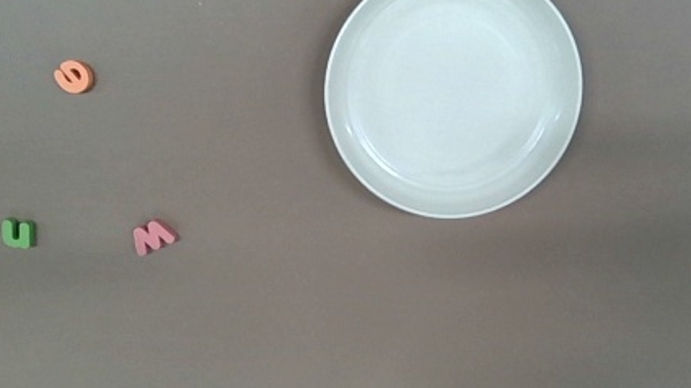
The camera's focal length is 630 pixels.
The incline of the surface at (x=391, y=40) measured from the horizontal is 7 degrees.
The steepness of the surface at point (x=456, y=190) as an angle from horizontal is 21 degrees.
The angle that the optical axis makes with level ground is 73 degrees.
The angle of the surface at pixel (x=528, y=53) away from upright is 72 degrees.
